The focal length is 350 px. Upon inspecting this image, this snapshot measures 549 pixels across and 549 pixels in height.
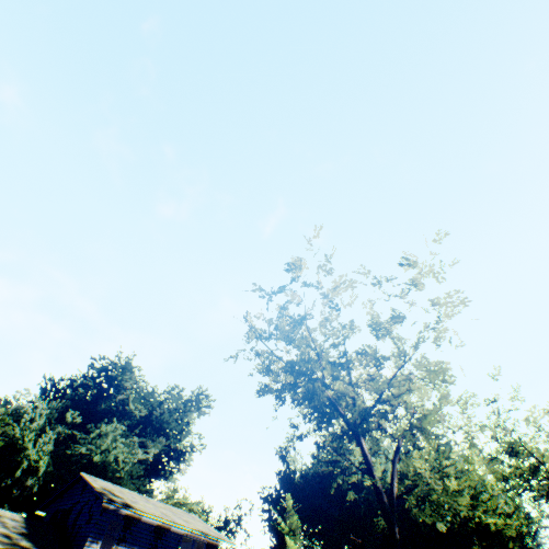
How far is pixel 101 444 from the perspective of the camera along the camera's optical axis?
3427 centimetres

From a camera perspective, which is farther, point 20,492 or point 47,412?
point 47,412

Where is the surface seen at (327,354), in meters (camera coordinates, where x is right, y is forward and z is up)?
(3.45, 22.45, -5.51)

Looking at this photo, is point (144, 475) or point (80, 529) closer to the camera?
point (80, 529)

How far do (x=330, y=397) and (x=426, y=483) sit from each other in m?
50.0

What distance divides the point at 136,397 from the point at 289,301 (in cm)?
3496

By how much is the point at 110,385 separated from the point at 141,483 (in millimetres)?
15397

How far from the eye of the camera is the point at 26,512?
3857 cm

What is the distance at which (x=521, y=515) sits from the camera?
5047 centimetres

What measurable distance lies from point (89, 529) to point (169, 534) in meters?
5.57

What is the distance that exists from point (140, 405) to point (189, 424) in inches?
313

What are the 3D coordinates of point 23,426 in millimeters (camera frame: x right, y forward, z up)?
(-25016, 33867, -15641)

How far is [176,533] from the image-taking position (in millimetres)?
23909

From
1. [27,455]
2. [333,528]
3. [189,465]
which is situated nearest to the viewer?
[27,455]

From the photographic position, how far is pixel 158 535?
23.0m

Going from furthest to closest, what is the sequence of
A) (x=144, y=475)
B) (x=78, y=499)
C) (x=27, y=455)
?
(x=144, y=475) > (x=27, y=455) > (x=78, y=499)

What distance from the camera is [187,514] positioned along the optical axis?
28.9 meters

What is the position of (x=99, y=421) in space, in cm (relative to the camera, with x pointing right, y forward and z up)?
(-2259, 4382, -1952)

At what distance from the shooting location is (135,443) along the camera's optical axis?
1519 inches

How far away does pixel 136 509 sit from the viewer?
21.6 m

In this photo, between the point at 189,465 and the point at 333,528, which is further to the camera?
the point at 333,528

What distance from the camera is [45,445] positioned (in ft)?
117

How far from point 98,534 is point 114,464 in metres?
15.7
